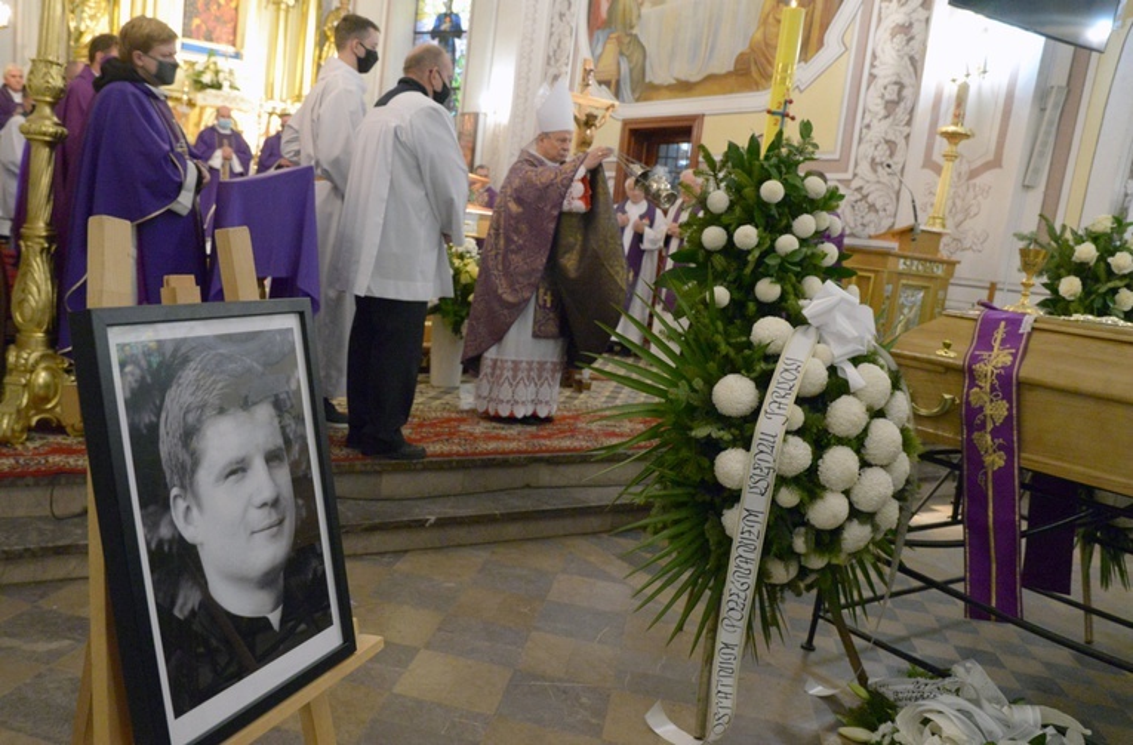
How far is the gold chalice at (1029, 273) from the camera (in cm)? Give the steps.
Edges: (1034, 244), (1023, 313)
True size ≈ 23.1 cm
Apparent size = √((1034 - 1023)² + (313 - 244)²) = 70 px
Focal length ≈ 860 px
Depth = focal length · true size / apparent size = 860 · 23.1 / 70 = 283.8 cm
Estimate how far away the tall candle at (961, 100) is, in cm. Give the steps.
Edges: (964, 80), (957, 126)
True size ≈ 35.3 cm
Apparent size = √((964 - 957)² + (126 - 80)²) = 47 px
Depth = focal length · true size / apparent size = 860 · 35.3 / 47 = 645.9 cm
